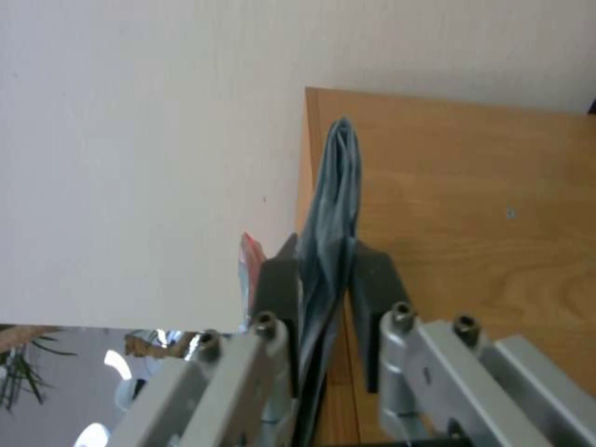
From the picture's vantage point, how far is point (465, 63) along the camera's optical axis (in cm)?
37.2

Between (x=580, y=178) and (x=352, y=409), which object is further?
(x=580, y=178)

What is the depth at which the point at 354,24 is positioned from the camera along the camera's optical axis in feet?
1.13

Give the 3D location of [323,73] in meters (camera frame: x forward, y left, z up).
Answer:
(0.370, -0.028, 0.137)

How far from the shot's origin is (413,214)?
0.24m

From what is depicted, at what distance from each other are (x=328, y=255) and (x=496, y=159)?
0.27 m

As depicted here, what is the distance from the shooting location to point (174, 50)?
348 millimetres

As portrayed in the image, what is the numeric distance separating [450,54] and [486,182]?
15.1 centimetres

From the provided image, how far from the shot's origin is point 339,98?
35.1 centimetres

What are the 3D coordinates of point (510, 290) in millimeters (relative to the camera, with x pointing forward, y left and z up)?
(207, -143, -34)

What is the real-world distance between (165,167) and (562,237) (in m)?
0.44

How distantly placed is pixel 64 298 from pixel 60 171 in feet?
0.73

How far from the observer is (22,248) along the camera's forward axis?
48.2cm

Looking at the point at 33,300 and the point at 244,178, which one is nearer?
the point at 244,178

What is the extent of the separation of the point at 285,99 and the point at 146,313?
419mm

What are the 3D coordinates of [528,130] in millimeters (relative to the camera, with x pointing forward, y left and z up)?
(354, -267, 82)

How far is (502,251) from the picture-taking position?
0.23 metres

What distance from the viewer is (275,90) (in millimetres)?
376

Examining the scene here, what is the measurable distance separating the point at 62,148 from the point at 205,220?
19.8 cm

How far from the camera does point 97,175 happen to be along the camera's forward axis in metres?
0.42

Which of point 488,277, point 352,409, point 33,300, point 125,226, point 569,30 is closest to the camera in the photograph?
point 352,409

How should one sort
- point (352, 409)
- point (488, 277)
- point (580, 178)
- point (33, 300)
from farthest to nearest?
point (33, 300)
point (580, 178)
point (488, 277)
point (352, 409)

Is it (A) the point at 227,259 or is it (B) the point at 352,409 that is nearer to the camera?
(B) the point at 352,409
